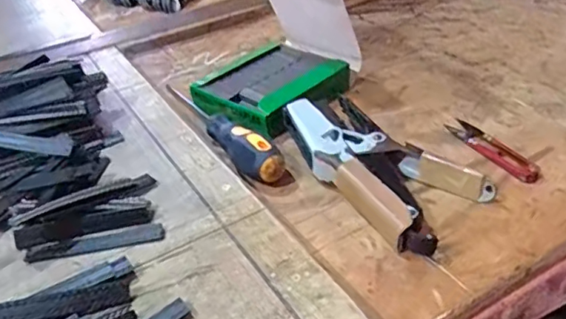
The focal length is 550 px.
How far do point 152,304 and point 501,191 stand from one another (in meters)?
0.27

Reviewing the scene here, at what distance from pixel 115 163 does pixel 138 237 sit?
10.3 centimetres

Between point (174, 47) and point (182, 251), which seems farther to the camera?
point (174, 47)

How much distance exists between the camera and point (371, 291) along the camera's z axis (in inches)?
13.88

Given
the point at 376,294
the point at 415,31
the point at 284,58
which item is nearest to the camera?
the point at 376,294

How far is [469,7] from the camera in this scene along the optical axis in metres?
0.74

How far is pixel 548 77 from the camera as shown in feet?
1.84

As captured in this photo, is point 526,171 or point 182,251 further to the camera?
point 526,171

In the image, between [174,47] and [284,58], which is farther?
[174,47]

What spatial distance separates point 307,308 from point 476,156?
0.734 ft

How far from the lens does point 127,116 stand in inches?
20.72

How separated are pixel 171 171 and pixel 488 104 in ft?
1.02

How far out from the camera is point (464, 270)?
0.36 m

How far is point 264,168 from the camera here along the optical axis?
1.421ft

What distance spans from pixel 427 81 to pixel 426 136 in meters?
0.10

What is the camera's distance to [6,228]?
1.304 ft

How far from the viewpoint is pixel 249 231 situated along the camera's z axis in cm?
37.5

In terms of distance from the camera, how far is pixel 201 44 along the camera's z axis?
0.71 metres

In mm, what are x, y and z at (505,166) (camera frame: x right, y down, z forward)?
(182, 6, 445)

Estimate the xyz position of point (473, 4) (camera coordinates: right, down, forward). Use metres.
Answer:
(0.259, -0.212, 0.745)

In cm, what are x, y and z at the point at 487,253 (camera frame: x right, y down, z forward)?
(13.8, 6.3, 36.9)

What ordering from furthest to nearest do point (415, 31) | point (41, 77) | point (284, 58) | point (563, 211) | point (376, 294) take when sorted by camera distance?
point (415, 31)
point (284, 58)
point (41, 77)
point (563, 211)
point (376, 294)

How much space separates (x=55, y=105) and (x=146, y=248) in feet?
0.60
